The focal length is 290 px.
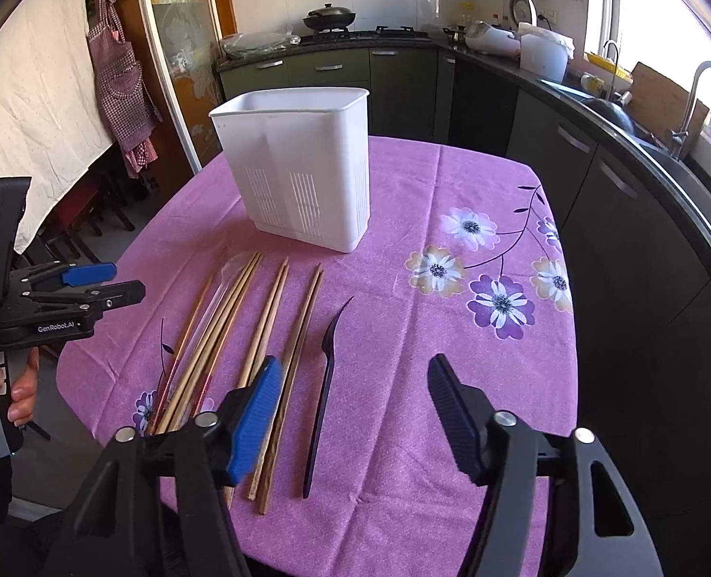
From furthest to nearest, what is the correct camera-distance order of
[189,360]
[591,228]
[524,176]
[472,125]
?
[472,125], [591,228], [524,176], [189,360]

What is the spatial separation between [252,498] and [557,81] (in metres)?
1.429

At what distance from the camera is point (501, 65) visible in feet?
2.536

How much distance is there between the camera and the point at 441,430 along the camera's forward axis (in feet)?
0.644

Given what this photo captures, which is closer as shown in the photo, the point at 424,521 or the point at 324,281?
the point at 424,521

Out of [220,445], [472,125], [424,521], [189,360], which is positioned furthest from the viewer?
[472,125]

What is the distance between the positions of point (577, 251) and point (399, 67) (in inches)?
55.49

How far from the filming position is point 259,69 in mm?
1258

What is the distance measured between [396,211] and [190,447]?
32.7 centimetres

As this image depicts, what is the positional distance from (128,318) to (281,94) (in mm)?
304

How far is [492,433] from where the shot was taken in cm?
7.0

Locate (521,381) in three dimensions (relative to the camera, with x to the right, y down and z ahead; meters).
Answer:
(0.141, 0.078, 0.211)

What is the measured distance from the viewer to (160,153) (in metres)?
1.095

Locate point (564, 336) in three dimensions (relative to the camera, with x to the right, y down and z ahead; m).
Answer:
(0.203, 0.046, 0.228)

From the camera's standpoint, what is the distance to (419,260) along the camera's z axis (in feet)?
0.970

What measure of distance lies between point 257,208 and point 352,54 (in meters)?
1.541

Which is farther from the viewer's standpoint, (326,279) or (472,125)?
(472,125)

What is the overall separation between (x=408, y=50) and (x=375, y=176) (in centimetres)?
147.1

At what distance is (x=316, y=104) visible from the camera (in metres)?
0.229

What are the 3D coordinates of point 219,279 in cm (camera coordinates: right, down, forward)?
(-14.9, -1.0, 29.7)

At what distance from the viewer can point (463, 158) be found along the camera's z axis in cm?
42.2

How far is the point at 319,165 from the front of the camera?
0.221 m

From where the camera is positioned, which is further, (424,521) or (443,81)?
(443,81)
